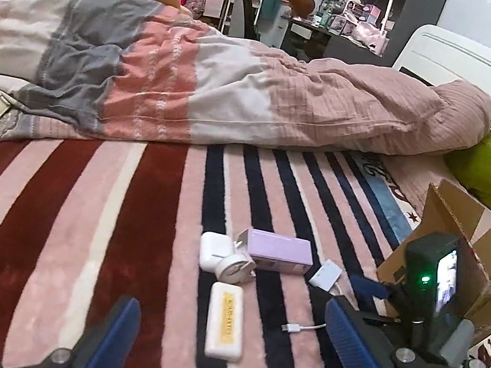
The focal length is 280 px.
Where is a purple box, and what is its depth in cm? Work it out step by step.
Pixel: (278, 253)
Edge pixels: (236, 244), (312, 260)
Apparent size = sqrt((312 - 236)^2 + (260 - 244)^2) = 78 px
Real size: about 9.7 cm
Distance = focal length * real size / apparent size = 280 * 9.7 / 78 = 34.8 cm
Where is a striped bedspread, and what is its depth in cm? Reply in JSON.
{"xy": [2, 249], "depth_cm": 23.7}
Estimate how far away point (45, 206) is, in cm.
29.8
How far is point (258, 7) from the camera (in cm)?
198.2
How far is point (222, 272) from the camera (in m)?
0.29
